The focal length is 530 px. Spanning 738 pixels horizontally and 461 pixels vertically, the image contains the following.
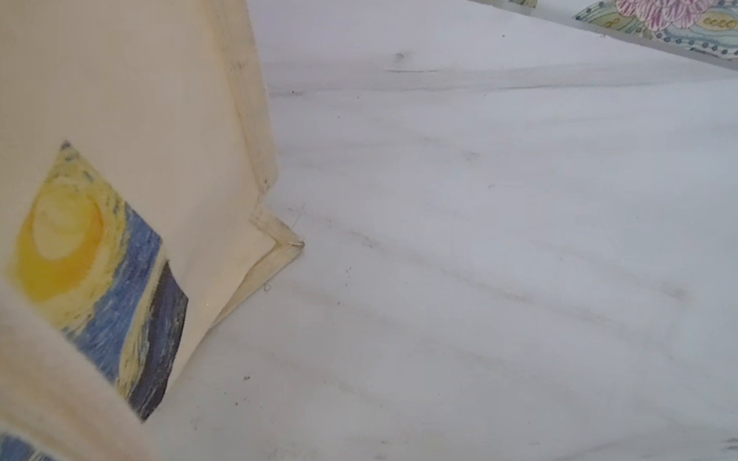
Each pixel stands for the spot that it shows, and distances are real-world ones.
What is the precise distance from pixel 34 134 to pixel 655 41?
1.560ft

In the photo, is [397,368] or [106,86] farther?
[397,368]

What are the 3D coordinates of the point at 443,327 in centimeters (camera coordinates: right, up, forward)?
(4.0, -5.2, 29.8)

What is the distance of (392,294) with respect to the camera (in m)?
0.306

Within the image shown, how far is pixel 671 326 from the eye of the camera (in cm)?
31.2

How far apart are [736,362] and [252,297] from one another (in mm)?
268

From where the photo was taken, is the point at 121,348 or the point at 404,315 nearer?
the point at 121,348

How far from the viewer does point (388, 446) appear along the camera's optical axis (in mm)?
259

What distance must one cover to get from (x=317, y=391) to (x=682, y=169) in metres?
0.275

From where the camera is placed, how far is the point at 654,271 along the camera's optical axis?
33.0 centimetres

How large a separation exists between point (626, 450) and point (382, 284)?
0.487 feet

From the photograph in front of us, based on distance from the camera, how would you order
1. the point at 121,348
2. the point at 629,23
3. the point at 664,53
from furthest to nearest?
the point at 629,23
the point at 664,53
the point at 121,348

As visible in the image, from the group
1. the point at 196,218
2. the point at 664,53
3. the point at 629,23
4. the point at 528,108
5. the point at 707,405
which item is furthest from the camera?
the point at 629,23

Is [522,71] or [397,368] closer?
[397,368]

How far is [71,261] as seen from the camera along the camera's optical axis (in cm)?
11.8

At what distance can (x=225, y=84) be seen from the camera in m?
0.177

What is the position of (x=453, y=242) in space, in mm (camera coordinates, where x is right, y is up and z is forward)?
(49, -9, 330)

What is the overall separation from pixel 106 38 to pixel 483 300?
0.242 metres

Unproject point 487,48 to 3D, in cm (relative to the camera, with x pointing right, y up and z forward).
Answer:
(8.4, 12.2, 42.4)

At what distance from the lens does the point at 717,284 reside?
330mm

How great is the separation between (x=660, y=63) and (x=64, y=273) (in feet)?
1.427

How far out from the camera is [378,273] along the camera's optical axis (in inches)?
12.34

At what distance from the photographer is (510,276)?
32.0 centimetres
